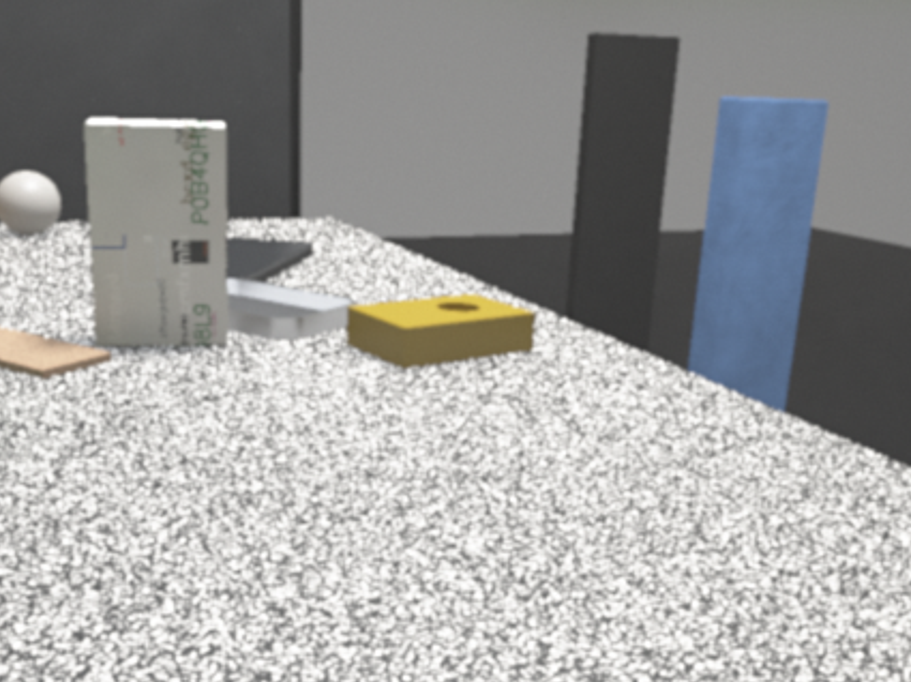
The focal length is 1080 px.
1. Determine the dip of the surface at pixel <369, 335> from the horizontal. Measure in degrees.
90 deg
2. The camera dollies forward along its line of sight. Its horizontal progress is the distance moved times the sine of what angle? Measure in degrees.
76 deg
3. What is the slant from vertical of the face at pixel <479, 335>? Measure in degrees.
0 deg
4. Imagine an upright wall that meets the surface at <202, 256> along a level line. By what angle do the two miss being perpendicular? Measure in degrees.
90 deg
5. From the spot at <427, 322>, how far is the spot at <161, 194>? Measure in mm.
122 mm
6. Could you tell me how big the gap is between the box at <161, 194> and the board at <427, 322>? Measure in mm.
52 mm
